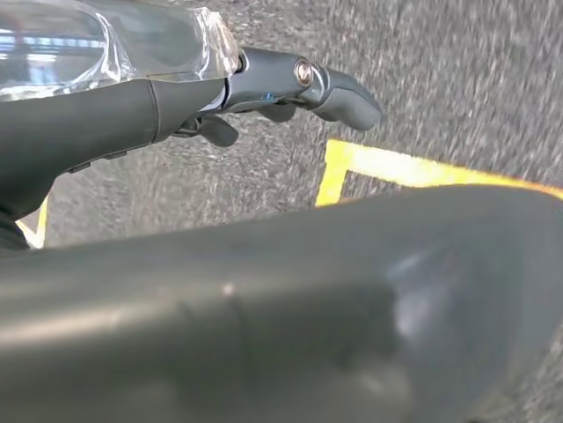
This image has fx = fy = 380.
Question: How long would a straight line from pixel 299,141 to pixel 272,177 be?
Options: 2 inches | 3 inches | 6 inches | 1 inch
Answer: 3 inches

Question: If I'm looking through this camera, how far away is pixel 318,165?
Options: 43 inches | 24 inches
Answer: 24 inches

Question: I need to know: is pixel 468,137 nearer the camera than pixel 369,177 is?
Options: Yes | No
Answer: Yes

